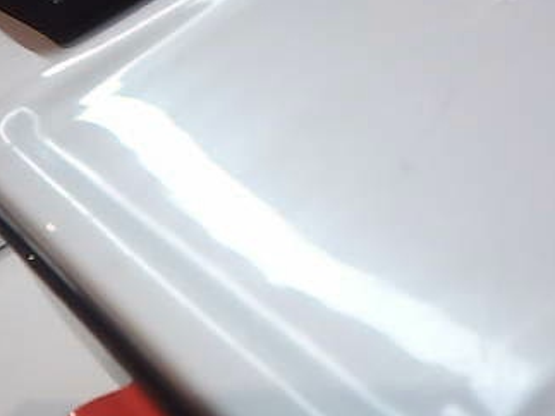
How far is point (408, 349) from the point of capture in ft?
0.27

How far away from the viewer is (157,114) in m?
0.13

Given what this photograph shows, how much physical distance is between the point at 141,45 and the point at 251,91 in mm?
33

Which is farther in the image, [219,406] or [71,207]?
[71,207]

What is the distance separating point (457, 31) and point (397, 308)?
0.06 meters

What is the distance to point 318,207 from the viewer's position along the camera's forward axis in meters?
0.10

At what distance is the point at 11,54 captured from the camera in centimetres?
57.1

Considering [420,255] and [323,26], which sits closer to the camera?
[420,255]

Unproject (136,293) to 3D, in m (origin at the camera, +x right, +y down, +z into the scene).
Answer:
(-0.018, 0.011, 0.098)

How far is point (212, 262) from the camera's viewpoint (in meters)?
0.10

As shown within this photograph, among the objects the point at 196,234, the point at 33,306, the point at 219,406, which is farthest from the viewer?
the point at 33,306

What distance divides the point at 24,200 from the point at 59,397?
0.672 ft

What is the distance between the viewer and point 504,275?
8.7 centimetres

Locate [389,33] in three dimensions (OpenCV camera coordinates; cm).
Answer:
(1.9, -2.9, 13.4)

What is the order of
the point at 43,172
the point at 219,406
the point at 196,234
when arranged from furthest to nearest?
1. the point at 43,172
2. the point at 196,234
3. the point at 219,406

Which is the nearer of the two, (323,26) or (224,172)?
(224,172)

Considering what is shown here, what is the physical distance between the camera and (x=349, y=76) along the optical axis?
5.00 inches

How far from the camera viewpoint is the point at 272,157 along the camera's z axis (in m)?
0.11

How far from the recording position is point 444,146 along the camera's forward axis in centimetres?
10.7

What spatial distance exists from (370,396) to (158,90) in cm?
7.7

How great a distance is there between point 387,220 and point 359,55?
0.138 ft

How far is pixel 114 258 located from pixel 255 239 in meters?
0.02

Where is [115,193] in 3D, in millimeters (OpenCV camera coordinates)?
(-24, -2, 116)
